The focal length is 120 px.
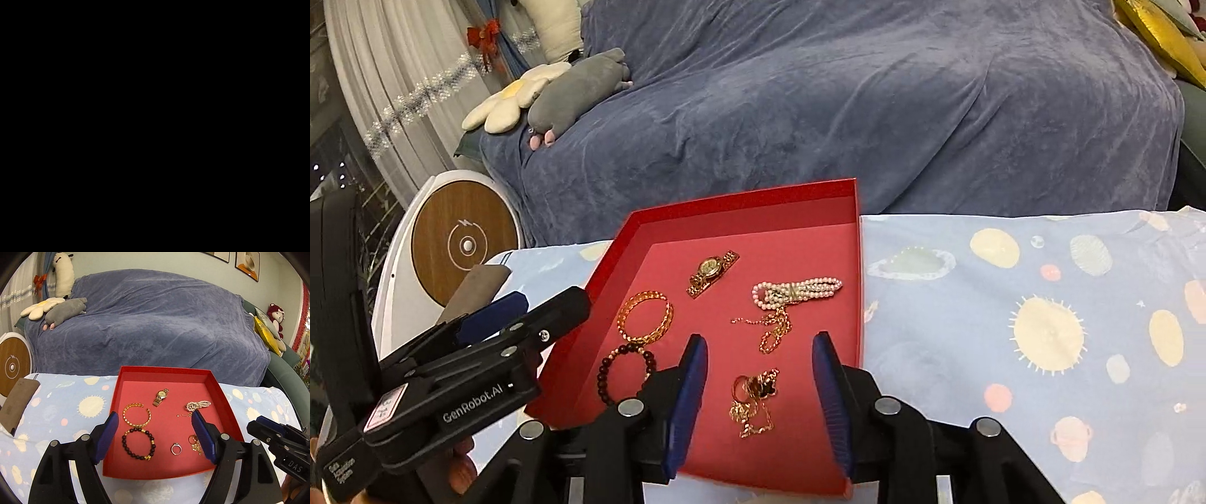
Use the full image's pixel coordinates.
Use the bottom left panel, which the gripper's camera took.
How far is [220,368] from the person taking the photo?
2.468 feet

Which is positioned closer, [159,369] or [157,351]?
[159,369]

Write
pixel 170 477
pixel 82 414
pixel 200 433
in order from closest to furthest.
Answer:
pixel 200 433 → pixel 170 477 → pixel 82 414

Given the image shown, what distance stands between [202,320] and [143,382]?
0.884 m

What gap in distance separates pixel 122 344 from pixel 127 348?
1.62 inches

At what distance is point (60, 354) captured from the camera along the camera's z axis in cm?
64.3

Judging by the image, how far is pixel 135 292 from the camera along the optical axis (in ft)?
2.706

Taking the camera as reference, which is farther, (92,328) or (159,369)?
(92,328)

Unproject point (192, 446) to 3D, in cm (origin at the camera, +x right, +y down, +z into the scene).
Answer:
(7.1, 12.5, 20.2)

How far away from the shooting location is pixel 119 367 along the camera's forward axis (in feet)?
2.430

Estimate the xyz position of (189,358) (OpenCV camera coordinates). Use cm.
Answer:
(21.1, -14.9, 71.9)

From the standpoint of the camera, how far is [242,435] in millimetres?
167

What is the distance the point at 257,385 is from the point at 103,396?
47.92 inches

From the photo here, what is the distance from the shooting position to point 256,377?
79.4 centimetres

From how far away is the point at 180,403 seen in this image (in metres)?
0.279

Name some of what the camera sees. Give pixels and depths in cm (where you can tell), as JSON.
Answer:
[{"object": "brown pouch", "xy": [17, 401]}, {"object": "pearl bracelet", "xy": [197, 404]}, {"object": "gold bangle", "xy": [136, 415]}, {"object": "red tray", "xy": [116, 387], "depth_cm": 23.6}, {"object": "silver ring", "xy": [176, 449]}, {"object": "gold ring", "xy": [195, 443]}]

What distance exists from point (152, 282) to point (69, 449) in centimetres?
122.0

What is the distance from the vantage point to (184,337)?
671mm
